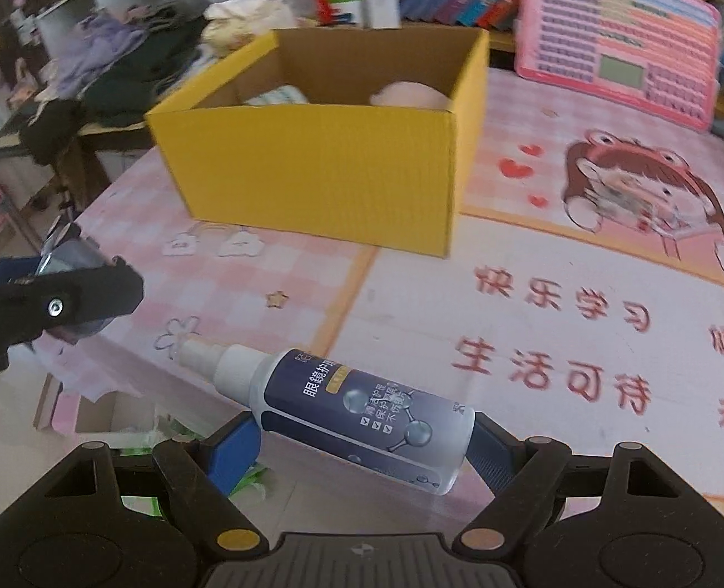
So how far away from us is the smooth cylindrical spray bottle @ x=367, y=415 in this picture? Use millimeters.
115
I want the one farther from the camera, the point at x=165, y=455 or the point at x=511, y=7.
point at x=511, y=7
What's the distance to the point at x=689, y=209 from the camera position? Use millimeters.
320
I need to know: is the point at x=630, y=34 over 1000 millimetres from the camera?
No
